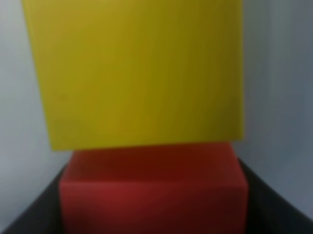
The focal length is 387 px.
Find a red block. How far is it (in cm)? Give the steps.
Location: (154, 189)
Opposite edges: (59, 188), (247, 188)
Span in pixels = 247 − 59 = 188 px
True span ≈ 4.5 cm
Distance from the camera = focal length × true span / span in pixels = 387 × 4.5 / 188 = 9.3 cm
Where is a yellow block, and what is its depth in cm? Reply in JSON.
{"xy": [131, 43], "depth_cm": 7.6}
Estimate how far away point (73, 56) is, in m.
0.077
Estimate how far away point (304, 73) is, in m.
0.112
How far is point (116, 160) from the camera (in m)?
0.101
